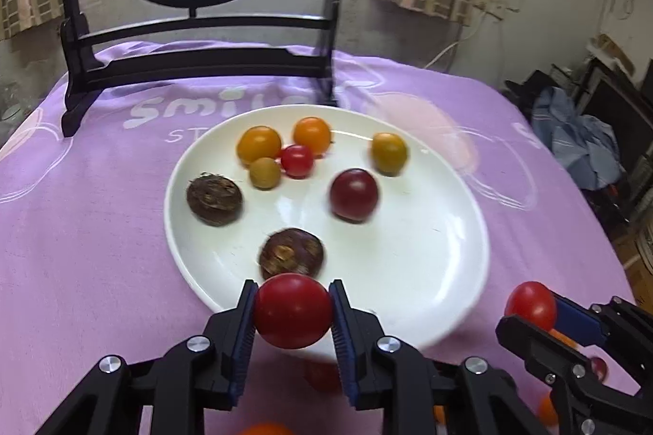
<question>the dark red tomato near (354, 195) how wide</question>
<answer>Roughly 3.9 cm</answer>
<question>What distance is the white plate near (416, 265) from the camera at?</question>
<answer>Roughly 21.4 cm</answer>
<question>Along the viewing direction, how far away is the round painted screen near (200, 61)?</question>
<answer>Roughly 33.2 cm</answer>
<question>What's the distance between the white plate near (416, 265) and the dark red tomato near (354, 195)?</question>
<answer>Roughly 7.5 cm</answer>
